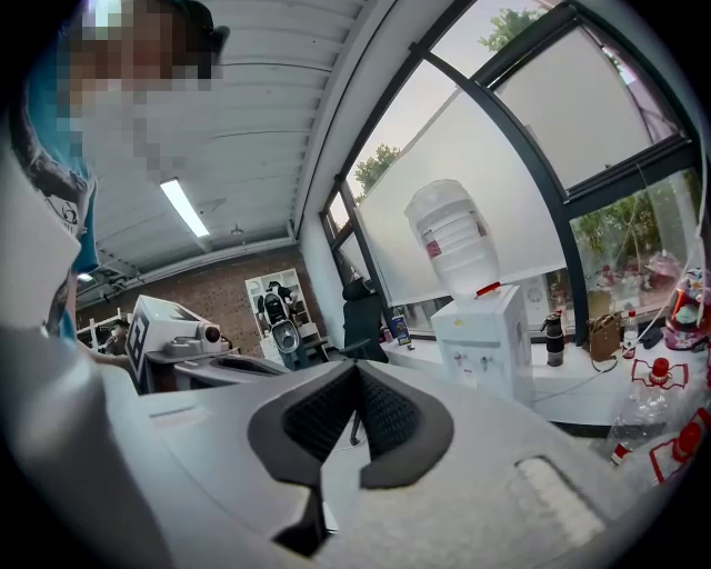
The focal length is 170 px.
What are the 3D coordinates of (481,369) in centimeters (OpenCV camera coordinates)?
(44.6, 32.1, 47.1)

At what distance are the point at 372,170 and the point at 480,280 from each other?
157.1cm

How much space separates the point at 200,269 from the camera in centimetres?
248.5

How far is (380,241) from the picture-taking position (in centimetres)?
176.8

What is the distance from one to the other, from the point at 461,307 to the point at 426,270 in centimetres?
86.0

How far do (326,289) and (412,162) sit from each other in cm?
219.6

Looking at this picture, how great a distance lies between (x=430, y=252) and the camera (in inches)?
24.32

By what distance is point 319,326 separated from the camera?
325.1 centimetres

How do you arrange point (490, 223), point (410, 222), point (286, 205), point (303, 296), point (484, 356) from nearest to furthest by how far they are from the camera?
point (484, 356), point (410, 222), point (490, 223), point (286, 205), point (303, 296)

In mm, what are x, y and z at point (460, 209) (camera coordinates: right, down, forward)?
(357, -238, 496)

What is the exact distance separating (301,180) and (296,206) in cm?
60.4

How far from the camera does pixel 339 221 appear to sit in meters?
2.441

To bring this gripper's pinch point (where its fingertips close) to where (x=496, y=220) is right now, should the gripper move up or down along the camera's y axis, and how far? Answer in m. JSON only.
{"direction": "up", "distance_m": 0.394}

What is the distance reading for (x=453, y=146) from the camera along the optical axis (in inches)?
32.36

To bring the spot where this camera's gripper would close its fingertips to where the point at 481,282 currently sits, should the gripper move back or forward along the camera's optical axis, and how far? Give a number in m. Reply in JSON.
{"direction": "forward", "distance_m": 0.386}

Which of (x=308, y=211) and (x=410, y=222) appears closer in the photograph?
(x=410, y=222)

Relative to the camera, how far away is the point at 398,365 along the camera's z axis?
4.699ft

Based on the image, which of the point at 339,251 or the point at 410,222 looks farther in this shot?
the point at 339,251

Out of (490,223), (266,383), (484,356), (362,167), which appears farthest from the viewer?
(362,167)

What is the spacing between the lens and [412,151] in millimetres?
1097

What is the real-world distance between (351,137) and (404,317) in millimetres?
2075

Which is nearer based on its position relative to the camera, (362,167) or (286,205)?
(362,167)

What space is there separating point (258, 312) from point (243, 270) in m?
0.888

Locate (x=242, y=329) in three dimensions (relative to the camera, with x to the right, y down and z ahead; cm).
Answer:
(-209.0, 93.3, 268.9)

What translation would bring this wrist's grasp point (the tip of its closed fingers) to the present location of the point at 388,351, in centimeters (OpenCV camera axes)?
(32.1, 65.5, 143.5)

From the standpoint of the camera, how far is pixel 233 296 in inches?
106.97

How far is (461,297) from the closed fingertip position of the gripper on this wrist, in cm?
58.8
